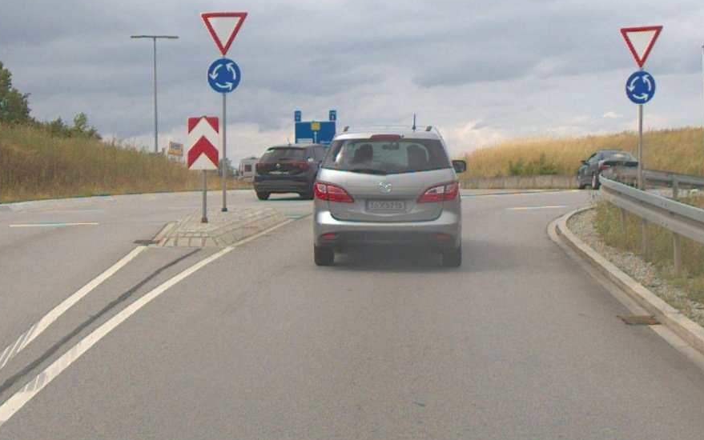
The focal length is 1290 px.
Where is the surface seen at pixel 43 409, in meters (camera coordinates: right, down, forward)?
(-1.76, 1.03, 7.38)

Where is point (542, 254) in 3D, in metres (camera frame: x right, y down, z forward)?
(2.49, 0.43, 17.24)

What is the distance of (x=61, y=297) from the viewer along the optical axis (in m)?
12.5

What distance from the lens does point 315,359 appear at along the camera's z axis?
30.3 feet

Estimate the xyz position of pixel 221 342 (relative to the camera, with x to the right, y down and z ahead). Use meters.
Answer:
(-1.00, 0.89, 9.88)

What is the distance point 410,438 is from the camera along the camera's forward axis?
6886mm

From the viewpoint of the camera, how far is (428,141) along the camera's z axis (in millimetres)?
14664

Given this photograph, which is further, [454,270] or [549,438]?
[454,270]

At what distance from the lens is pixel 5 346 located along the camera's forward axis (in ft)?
31.2

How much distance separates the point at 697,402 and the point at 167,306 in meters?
5.55

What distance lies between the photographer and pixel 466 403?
25.8 ft

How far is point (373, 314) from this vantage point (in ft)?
38.0

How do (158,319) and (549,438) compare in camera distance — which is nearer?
(549,438)

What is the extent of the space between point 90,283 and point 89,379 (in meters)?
5.59

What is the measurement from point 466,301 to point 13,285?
15.7 ft

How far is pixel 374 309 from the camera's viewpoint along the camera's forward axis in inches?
468

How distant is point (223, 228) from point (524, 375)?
10907 millimetres

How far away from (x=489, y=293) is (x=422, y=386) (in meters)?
5.00

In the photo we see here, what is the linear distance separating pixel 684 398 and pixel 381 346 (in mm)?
2540

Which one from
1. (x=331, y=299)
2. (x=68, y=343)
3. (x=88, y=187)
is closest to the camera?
(x=68, y=343)

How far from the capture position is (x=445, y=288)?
44.5 ft

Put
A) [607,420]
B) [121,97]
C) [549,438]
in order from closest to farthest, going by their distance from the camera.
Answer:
[549,438] → [607,420] → [121,97]

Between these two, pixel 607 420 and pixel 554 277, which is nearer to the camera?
pixel 607 420
